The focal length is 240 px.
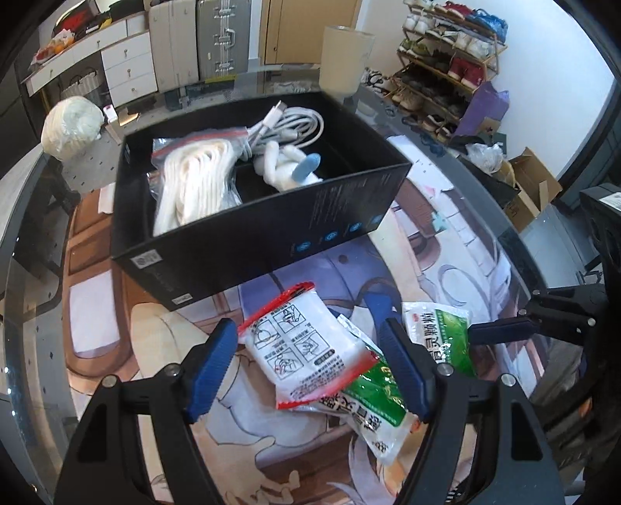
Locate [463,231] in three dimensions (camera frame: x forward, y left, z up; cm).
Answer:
(21.9, -16.7, 2.9)

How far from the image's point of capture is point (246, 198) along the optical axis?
18.8cm

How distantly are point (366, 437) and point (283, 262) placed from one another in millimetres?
126

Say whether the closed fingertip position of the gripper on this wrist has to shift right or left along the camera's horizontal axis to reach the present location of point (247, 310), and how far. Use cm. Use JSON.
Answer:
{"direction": "left", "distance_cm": 4.1}

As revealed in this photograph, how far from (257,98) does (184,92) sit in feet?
5.41

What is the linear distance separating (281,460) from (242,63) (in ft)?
6.12

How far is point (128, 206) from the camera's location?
11.2 centimetres

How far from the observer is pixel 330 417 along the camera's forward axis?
0.404 feet

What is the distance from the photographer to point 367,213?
0.17m

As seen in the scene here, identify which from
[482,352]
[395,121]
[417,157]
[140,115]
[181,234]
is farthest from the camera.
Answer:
[140,115]

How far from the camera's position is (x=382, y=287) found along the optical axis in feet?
0.57

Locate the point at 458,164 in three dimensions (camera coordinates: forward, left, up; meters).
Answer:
(0.299, -0.234, 0.146)

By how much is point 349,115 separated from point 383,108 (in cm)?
26.8

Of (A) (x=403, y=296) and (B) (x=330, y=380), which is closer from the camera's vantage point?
(B) (x=330, y=380)

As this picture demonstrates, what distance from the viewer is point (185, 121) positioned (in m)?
0.14

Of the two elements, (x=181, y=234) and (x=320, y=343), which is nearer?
(x=181, y=234)

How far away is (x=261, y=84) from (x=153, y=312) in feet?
1.41

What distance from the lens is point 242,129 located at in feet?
0.54

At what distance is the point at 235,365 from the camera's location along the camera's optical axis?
13.2cm

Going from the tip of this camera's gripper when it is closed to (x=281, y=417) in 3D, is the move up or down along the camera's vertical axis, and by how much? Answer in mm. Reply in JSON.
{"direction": "down", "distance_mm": 61}

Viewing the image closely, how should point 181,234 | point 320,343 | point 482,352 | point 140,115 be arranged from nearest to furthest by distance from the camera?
point 181,234 < point 320,343 < point 482,352 < point 140,115

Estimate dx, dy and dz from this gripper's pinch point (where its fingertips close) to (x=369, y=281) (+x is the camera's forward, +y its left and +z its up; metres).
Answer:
(0.044, -0.046, 0.017)

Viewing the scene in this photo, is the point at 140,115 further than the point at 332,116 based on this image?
Yes

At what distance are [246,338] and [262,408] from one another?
0.152 ft

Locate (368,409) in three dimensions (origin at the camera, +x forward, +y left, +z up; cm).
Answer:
(11.5, -3.5, -8.7)

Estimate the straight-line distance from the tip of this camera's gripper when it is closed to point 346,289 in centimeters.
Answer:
4.8

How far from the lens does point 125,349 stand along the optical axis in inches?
4.75
